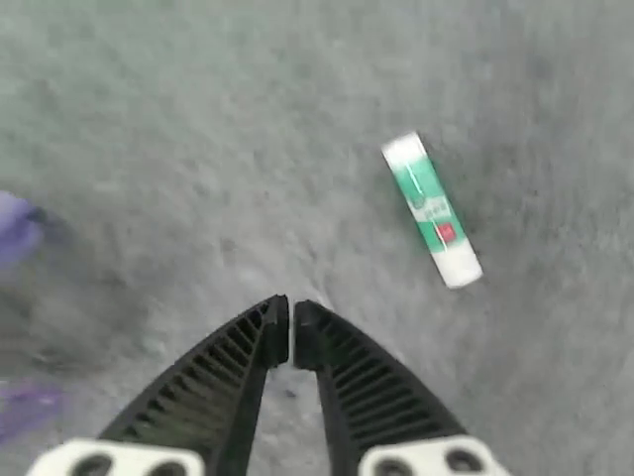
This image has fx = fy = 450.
Depth to pixel (212, 439), please.
Answer: About 3.1 in.
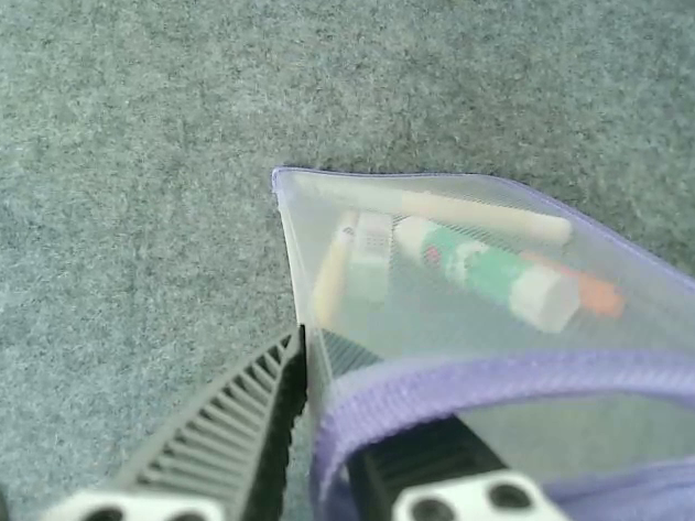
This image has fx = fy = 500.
Depth to pixel (77, 243), please.
Answer: About 10.6 in.
